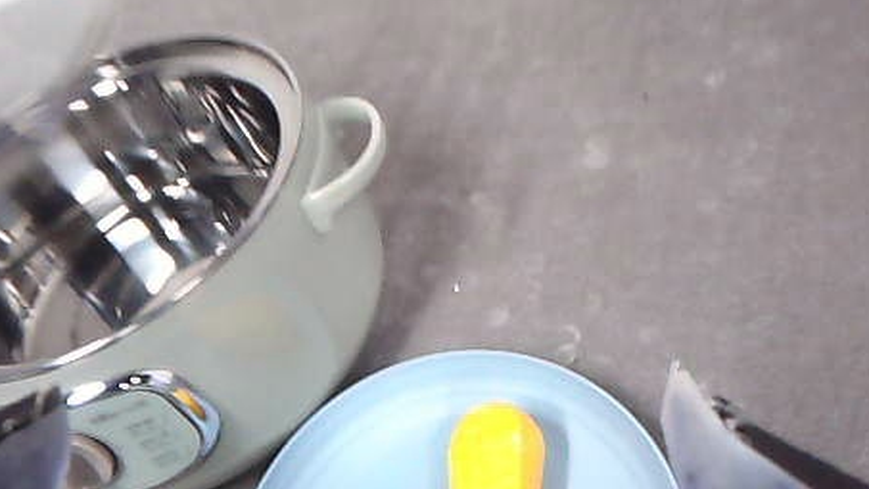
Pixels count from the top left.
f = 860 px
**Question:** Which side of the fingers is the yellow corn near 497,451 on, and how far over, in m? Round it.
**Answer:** Estimate: 0.05 m right.

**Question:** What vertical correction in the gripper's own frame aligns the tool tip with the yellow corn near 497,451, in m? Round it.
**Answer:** The gripper should go 0.14 m down.

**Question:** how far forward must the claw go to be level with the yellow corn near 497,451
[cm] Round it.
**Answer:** 19 cm or so.

